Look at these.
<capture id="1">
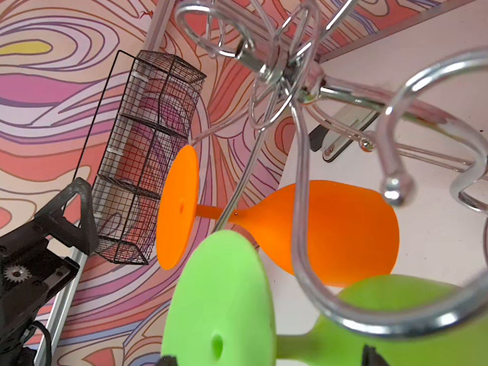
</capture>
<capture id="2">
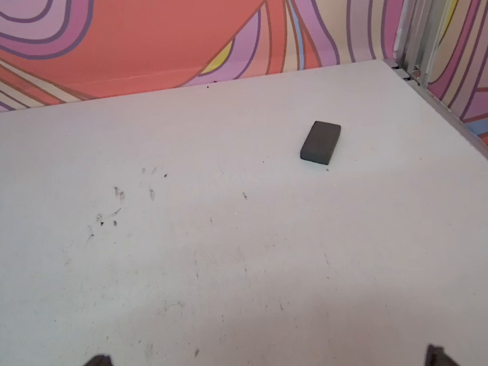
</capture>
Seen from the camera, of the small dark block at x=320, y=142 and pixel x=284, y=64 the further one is pixel x=284, y=64.
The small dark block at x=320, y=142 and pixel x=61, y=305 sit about 21.7 centimetres from each other.
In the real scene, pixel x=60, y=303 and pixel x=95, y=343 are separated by 3.9 centimetres, point to point.
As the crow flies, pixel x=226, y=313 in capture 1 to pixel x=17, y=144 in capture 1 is 70.4 centimetres.
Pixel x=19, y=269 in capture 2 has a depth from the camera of 23.0 centimetres.
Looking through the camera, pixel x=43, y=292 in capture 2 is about 21.5 centimetres away.
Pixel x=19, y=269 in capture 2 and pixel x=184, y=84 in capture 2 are 27.2 centimetres apart.
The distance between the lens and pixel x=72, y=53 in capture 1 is 68.7 centimetres.
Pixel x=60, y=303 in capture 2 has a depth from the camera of 20.9 centimetres.
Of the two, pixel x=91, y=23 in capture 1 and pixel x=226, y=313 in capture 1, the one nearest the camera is pixel x=226, y=313 in capture 1.
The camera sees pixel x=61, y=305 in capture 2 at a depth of 20.8 centimetres.
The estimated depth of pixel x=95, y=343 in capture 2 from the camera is 18.9 centimetres.
